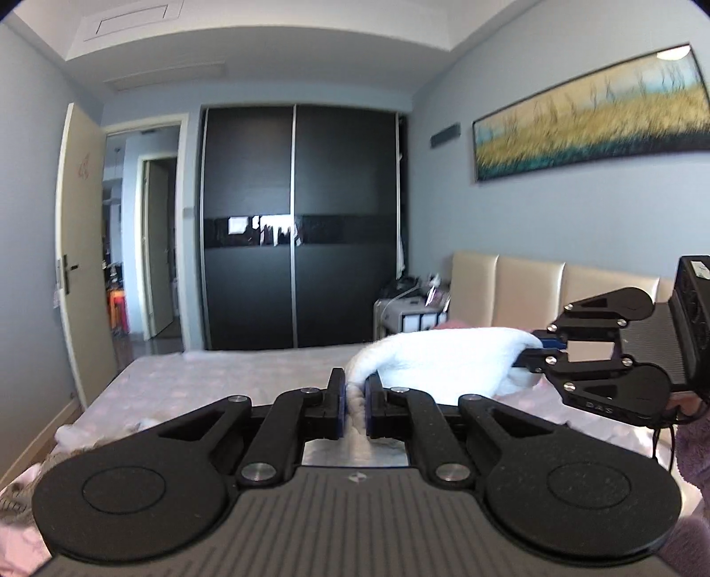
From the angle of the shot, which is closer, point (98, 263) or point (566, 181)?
point (566, 181)

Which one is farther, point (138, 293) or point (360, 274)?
point (138, 293)

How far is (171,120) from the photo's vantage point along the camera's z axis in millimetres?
2097

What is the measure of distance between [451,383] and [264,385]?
129.7cm

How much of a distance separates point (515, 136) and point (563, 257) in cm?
68.0

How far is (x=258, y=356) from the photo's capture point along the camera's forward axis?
1689 mm

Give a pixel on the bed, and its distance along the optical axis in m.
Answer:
(249,368), 1.512 m

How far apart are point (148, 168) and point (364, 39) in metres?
2.905

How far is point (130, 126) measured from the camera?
78.82 inches

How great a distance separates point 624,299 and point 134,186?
4147 mm

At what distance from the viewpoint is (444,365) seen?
168mm

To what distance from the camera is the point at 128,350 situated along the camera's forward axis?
2868 millimetres

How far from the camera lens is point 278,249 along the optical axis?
8.579ft

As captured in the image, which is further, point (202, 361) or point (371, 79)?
point (371, 79)

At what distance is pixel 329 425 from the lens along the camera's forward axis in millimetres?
94

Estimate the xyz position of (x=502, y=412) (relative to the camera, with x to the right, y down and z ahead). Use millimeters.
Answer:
(41, 33, 83)

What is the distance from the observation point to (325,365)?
62.16 inches

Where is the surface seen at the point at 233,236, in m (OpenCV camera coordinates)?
(-0.990, -0.486, 2.514)
